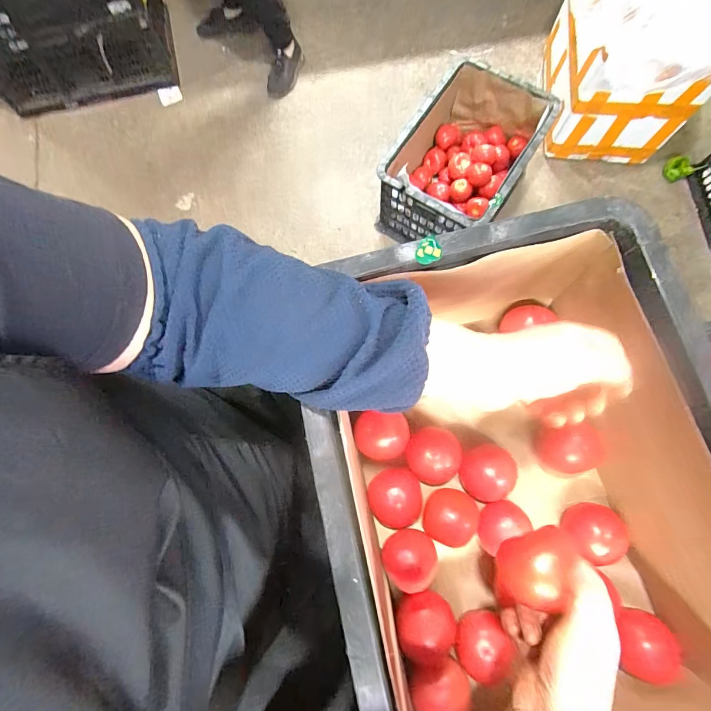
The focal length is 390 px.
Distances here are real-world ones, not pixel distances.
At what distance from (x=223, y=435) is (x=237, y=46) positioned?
1778 millimetres

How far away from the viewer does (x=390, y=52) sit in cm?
153.3

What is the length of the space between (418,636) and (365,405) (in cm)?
28.7

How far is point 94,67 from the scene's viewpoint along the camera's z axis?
4.640ft

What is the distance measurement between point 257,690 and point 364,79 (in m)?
1.845

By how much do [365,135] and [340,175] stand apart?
0.734 ft

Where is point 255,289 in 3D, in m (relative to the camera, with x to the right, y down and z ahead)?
(-0.069, -0.045, 0.267)

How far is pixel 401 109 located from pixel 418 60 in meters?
0.258

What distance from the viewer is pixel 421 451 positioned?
462 mm

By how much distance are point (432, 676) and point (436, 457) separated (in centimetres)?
22.3

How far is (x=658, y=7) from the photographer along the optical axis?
125.4cm

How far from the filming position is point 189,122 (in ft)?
5.031

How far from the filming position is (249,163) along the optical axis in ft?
4.910

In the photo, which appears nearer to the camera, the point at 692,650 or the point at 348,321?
the point at 348,321

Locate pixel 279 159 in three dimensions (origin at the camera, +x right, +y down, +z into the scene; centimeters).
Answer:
(-29.0, -74.8, 147.6)

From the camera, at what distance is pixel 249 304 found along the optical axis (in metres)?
0.263

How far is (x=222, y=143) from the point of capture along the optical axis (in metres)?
1.546

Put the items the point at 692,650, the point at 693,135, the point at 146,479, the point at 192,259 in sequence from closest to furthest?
the point at 146,479 < the point at 192,259 < the point at 692,650 < the point at 693,135

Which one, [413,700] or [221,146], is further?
[221,146]

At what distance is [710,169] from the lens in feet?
4.359

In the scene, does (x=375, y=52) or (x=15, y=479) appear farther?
(x=375, y=52)

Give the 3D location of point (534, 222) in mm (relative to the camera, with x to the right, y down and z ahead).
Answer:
(163, -122, 354)

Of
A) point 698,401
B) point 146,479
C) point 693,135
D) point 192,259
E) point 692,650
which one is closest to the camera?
point 146,479
